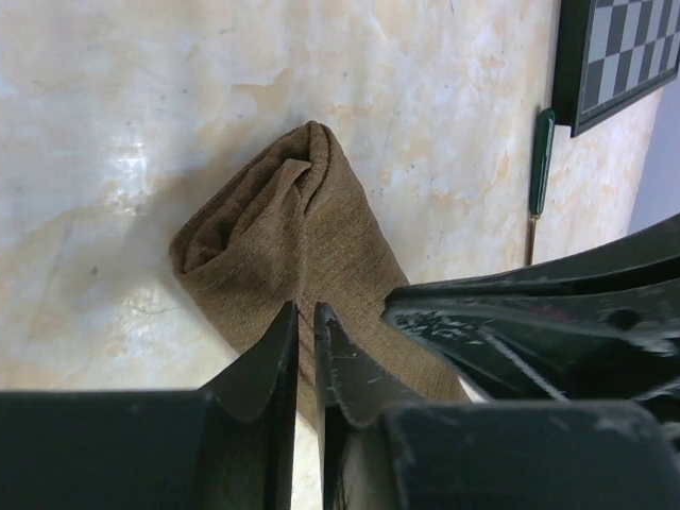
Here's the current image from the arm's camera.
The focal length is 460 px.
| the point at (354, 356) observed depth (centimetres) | 10.4 |
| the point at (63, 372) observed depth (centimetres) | 13.8 |
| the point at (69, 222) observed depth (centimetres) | 12.9 |
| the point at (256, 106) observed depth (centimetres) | 16.9 |
